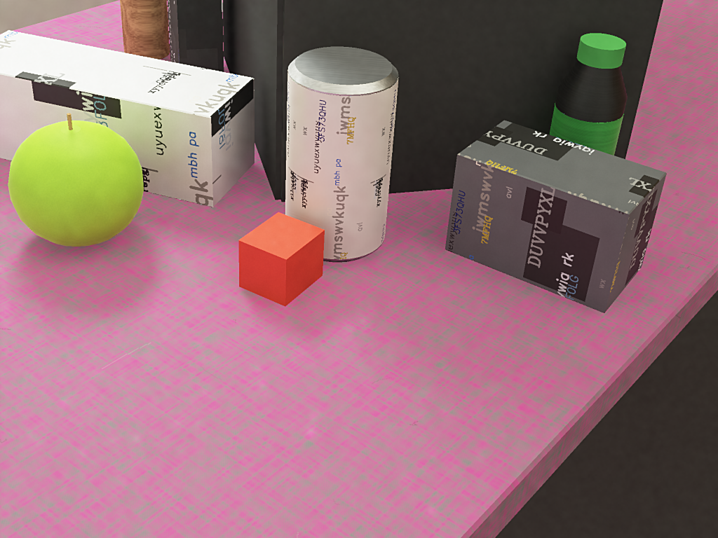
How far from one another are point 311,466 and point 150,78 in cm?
32.8

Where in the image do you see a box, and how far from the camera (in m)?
(138,102), 0.642 m

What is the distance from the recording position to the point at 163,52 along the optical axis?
2.866 ft

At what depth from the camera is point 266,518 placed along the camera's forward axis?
0.45m

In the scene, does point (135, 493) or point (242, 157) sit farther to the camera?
point (242, 157)

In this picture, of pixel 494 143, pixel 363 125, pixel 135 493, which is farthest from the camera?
pixel 494 143

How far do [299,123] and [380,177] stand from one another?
0.06 m

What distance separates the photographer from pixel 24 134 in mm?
688

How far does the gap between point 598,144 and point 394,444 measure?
0.933ft

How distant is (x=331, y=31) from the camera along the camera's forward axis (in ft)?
2.03

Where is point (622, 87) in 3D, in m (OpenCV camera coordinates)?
(0.177, -0.122, 0.651)

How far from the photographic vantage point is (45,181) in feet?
1.87

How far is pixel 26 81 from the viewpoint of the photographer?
66.3 cm

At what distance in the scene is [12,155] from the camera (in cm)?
70.2

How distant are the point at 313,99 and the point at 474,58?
0.486ft

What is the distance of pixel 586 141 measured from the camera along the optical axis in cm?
66.0

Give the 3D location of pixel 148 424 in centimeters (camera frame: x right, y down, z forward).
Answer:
(-10.7, 7.9, 49.1)

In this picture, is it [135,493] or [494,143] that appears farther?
[494,143]

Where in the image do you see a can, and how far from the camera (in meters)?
(341, 146), 0.571 meters
